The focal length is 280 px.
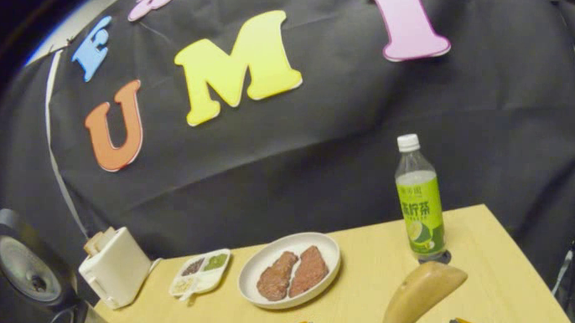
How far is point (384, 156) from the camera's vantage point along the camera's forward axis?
1.980ft

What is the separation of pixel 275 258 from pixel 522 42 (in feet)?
2.759

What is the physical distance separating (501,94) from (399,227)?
1.479 feet

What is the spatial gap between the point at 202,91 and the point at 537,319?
875mm

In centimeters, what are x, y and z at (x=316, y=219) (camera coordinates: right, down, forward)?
(7.4, 17.1, 68.2)

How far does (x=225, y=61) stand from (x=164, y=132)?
28.3 cm

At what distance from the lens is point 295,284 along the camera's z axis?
39.0 cm

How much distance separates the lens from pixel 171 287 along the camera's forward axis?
20.92 inches

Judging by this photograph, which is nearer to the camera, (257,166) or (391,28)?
(391,28)

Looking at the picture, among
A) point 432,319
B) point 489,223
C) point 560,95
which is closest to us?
point 432,319

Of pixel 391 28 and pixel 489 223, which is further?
pixel 391 28

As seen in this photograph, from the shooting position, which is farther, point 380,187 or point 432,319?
point 380,187

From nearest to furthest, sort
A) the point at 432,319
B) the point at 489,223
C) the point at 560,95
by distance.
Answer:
the point at 432,319, the point at 489,223, the point at 560,95

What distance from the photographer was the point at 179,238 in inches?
32.28

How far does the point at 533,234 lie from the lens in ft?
1.615

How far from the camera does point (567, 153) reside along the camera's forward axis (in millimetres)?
422

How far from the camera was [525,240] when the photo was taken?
505 mm

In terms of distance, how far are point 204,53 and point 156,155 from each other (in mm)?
356

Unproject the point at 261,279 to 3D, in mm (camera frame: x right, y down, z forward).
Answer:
(-59, 232, 443)

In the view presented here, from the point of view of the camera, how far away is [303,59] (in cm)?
62.8

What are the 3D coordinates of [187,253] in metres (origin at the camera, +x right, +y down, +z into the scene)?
(-0.362, 0.320, 0.826)

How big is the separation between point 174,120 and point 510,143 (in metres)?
0.904

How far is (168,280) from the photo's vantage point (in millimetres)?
599
